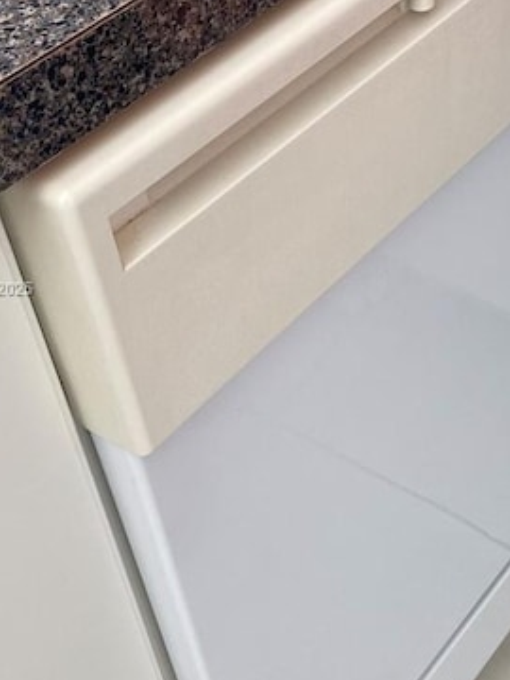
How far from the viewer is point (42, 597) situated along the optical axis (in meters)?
0.61

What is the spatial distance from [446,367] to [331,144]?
0.26 m

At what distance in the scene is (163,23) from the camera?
48 centimetres

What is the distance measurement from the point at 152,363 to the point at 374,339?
8.0 inches

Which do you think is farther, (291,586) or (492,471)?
(492,471)

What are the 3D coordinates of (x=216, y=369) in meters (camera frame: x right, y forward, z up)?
(-0.02, 0.57, -0.01)

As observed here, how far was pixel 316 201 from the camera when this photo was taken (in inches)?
22.7

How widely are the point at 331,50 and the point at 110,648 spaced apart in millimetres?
328

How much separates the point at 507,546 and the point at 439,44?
543 mm

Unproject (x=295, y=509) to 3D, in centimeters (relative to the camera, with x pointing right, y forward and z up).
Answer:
(2, 71, -9)

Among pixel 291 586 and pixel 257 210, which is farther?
pixel 291 586

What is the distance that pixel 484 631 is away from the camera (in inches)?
41.4

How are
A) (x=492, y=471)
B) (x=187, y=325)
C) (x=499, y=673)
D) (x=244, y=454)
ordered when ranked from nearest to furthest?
(x=187, y=325)
(x=244, y=454)
(x=492, y=471)
(x=499, y=673)

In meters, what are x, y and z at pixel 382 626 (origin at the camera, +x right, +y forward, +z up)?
(0.09, 0.89, -0.20)

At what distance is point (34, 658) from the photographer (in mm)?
626

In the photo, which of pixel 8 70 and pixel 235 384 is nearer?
pixel 8 70

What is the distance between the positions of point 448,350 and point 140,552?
244 millimetres

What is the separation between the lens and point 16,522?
57 centimetres

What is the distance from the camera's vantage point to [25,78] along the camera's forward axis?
44cm

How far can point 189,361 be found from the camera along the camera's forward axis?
0.55 meters

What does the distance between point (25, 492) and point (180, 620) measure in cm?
15

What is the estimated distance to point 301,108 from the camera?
0.56 meters

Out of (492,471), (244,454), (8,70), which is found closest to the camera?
(8,70)
